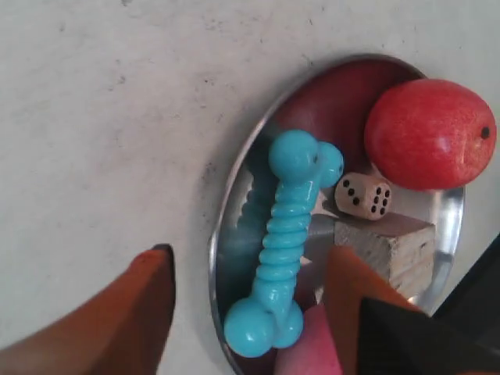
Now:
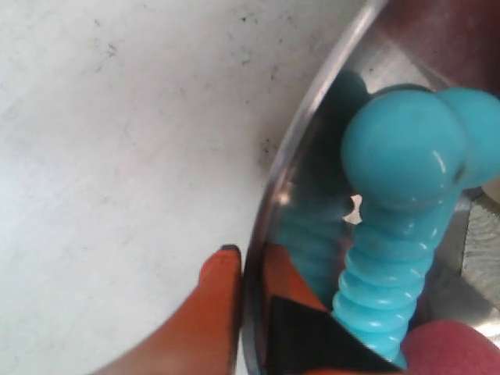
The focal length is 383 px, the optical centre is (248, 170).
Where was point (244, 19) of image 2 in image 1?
[206, 81]
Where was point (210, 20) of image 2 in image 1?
[186, 77]
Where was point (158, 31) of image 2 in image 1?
[154, 75]
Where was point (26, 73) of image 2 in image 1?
[64, 81]
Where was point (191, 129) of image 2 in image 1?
[162, 144]
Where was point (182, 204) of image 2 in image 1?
[144, 200]
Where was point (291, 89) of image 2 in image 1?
[229, 131]
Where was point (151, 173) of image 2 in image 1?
[128, 170]
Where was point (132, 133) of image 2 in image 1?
[122, 138]
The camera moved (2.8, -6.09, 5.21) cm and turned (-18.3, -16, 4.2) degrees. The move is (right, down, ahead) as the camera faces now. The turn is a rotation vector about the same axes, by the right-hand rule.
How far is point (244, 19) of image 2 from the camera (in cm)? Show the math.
Match in image 1: (206, 81)
Lens distortion: small
Without the rotation = (206, 81) rotated by (18.3, 16, -4.2) degrees = (304, -66)
Disparity in y = -66 - 19 = -85 px
Pixels from centre = -66 - 170 = -236 px
Depth = (focal length * move down - pixels from centre * move ahead) / disparity = (383 * (-6.09) - (-236) * 5.21) / (-85) = (-2332.47 - (-1229.56)) / (-85) = -1102.91 / (-85) = 13.0 cm
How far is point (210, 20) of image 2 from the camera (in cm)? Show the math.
Match in image 1: (186, 77)
Lens distortion: small
Without the rotation = (186, 77) rotated by (18.3, 16, -4.2) degrees = (281, -66)
Disparity in y = -66 - 20 = -86 px
Pixels from centre = -66 - 170 = -236 px
Depth = (focal length * move down - pixels from centre * move ahead) / disparity = (383 * (-6.09) - (-236) * 5.21) / (-86) = (-2332.47 - (-1229.56)) / (-86) = -1102.91 / (-86) = 12.8 cm
